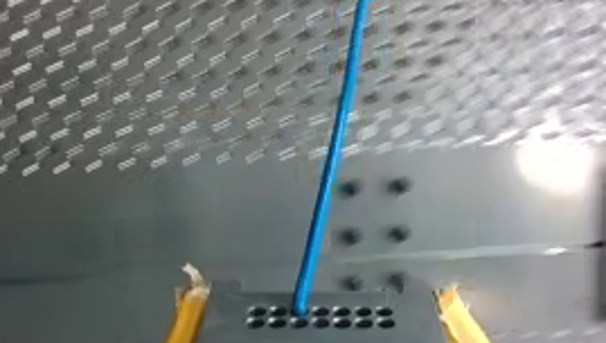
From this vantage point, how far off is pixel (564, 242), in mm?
Its depth is about 427 millimetres.
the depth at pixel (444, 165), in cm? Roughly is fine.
Around 42 centimetres.
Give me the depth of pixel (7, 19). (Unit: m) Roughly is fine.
That's 0.42 metres.
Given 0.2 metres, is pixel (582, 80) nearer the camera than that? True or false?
False
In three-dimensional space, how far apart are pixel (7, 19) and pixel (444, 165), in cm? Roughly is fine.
It comes to 28 centimetres.
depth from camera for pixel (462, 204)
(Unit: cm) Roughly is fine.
Maybe 43 centimetres.
